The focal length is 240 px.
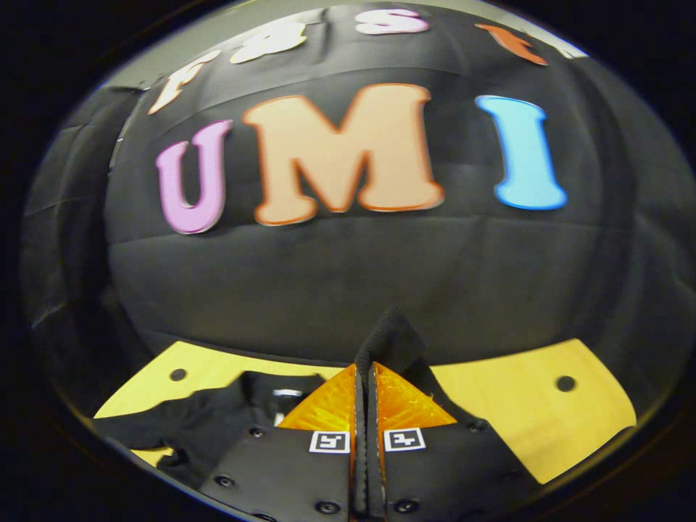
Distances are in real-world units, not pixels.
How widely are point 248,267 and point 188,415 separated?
0.405 m

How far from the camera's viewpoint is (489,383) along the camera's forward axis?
1.180 feet

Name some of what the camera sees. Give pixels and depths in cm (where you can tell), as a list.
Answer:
- garment [206,421]: 27.4 cm
- table [525,406]
- sleeve [388,335]

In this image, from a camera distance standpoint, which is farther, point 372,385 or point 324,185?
point 324,185

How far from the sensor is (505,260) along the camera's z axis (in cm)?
45.3

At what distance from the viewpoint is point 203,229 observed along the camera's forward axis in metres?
0.529

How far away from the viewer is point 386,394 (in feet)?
0.315

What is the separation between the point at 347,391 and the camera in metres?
0.100

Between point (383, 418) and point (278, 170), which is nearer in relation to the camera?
point (383, 418)

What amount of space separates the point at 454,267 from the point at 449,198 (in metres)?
0.166

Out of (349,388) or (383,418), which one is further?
(349,388)

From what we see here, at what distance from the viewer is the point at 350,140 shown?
0.425 metres

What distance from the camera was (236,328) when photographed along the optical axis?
571 mm

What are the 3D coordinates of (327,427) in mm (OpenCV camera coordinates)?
(-9, 69, 68)

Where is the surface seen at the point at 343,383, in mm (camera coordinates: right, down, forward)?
(-3, 71, 108)

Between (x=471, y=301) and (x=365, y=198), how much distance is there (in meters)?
0.346

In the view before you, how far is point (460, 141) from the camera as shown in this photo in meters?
0.407

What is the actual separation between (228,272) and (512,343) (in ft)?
2.512
